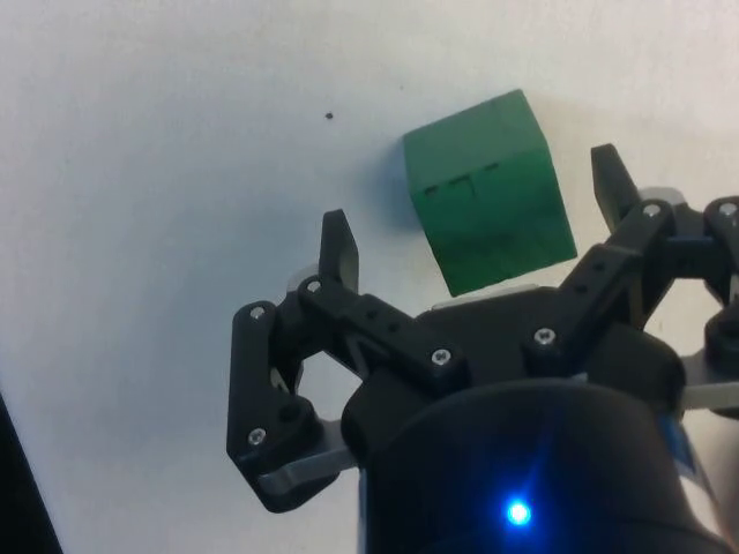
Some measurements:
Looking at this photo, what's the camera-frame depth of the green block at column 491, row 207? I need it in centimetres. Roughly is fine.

I'd say 23 centimetres.

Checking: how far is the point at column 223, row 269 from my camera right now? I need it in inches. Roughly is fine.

13 inches.

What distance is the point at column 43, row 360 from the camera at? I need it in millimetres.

The depth is 349 millimetres.

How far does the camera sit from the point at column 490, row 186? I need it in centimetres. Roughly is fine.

Maybe 23 centimetres.

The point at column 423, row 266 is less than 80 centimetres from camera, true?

yes

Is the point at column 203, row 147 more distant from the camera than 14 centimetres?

yes

